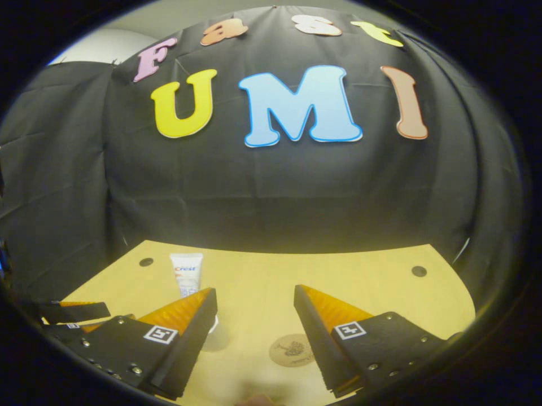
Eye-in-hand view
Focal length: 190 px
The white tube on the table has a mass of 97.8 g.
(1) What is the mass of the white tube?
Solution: The white tube has a mass of 97.8 g.
(2) Camera distance of the coaster at pixel (292, 350)?
Solution: 22.1 cm
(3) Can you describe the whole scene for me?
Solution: A two-fingered gripper with black and orange jaws reaches over a light wooden table, where a white tube stands and a round, flat, brown disc lies. Behind the table hangs a black cloth backdrop decorated with large colourful letters. The view is rounded and dark at the corners, as if through a fisheye lens.
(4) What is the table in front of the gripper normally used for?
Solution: Putting things on
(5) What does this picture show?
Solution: It shows a gripper over a pale wooden table with a few small items on it, in front of a black curtain with colourful letters.
